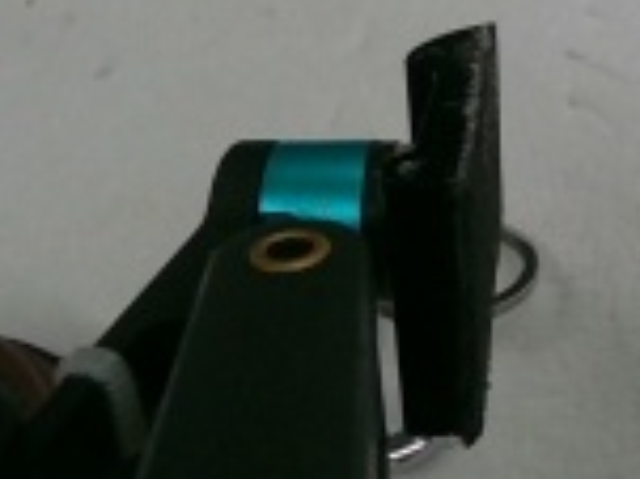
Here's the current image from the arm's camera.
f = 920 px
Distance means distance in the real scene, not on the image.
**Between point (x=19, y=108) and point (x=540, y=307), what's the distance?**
Around 0.12 metres, point to point.

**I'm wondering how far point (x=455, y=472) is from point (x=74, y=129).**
Straight line: 0.11 metres.

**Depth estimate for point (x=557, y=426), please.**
Around 0.14 metres.

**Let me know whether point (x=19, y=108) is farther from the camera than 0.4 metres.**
No.

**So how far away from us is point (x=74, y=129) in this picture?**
0.20 metres.

